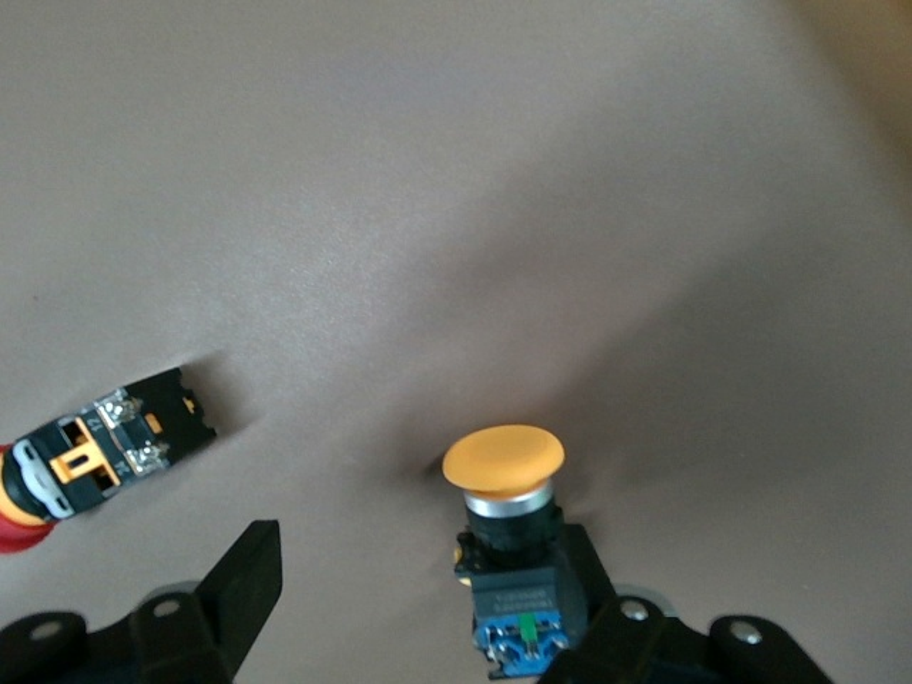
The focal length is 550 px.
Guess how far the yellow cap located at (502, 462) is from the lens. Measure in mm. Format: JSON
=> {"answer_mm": 167}
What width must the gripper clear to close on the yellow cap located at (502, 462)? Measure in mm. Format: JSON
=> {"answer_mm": 37}
